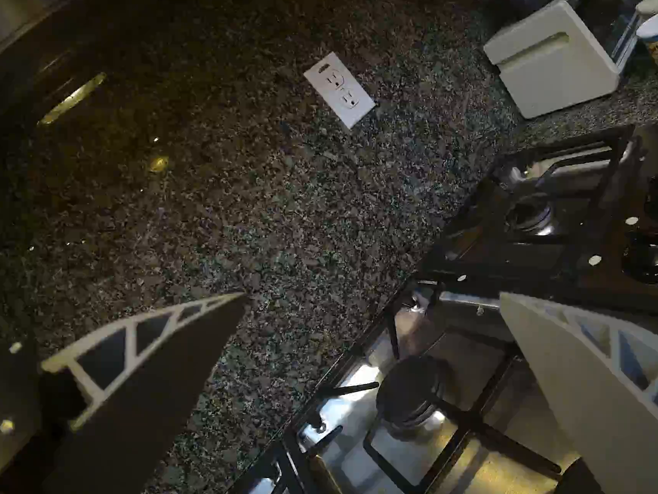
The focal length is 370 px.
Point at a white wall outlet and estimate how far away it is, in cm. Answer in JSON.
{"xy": [335, 83], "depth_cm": 59.7}
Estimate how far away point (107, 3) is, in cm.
44.1
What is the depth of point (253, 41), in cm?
54.1
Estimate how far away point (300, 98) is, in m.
0.569
